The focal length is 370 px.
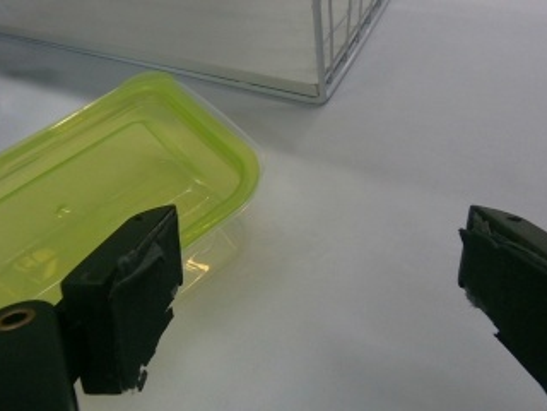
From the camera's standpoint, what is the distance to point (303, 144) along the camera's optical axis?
226mm

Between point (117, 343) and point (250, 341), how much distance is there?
0.340 ft

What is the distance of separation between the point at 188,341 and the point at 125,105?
12.2 centimetres

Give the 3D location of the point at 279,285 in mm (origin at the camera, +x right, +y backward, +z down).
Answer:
(3, -177, 38)

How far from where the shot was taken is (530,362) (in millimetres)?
70

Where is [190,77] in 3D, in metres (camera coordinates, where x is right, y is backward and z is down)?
(-0.062, -0.281, -0.096)

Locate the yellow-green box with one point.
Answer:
[81, 197]

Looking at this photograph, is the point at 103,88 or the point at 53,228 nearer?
the point at 53,228

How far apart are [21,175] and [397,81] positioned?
0.736ft

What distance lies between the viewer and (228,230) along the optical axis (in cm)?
19.9

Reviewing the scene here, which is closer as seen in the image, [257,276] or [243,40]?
[257,276]

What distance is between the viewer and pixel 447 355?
147 mm

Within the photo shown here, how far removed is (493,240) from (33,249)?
21.6 cm

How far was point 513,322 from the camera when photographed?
2.93 inches

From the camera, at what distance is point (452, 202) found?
0.613 ft

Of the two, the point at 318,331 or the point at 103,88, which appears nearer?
the point at 318,331

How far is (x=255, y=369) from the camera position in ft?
0.516

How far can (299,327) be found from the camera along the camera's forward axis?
164 mm
